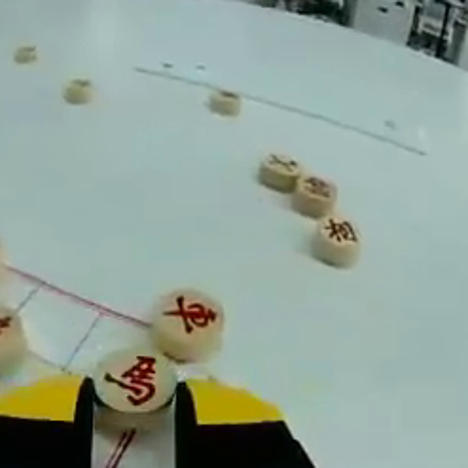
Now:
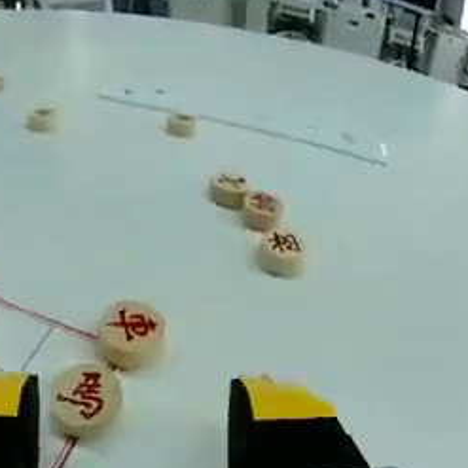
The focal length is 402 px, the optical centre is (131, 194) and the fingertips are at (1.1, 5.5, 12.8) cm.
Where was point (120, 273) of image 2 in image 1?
[168, 257]
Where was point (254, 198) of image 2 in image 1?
[307, 181]
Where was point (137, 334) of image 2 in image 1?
[196, 325]
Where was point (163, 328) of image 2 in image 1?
[223, 319]
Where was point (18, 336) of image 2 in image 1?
[63, 322]
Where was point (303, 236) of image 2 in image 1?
[357, 224]
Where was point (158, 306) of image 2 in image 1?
[215, 294]
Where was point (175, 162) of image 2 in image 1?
[220, 141]
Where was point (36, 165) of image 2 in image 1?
[76, 139]
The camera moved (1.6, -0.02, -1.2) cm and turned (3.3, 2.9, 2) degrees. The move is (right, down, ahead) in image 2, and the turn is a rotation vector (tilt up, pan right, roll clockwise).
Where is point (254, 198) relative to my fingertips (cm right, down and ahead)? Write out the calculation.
In image 1: (307, 181)
Lens distortion: too large to triangulate
Depth ~ 23.7 cm
Right of the camera ~ 7.5 cm
Down from the camera ~ 0.2 cm
From the fingertips = (right, down, depth) - fingertips = (7.5, 0.2, 23.7) - (1.1, 5.5, 12.8) = (6.4, -5.3, 10.9) cm
Between the fingers? no
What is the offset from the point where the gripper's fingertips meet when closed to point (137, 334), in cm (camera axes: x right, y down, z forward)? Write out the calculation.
In image 1: (196, 325)
Lens distortion: too large to triangulate
Depth ~ 15.1 cm
Right of the camera ~ 0.2 cm
Down from the camera ~ 5.5 cm
From the fingertips = (right, down, depth) - fingertips = (0.2, 5.5, 15.1) - (1.1, 5.5, 12.8) = (-0.9, 0.0, 2.3) cm
Between the fingers? no
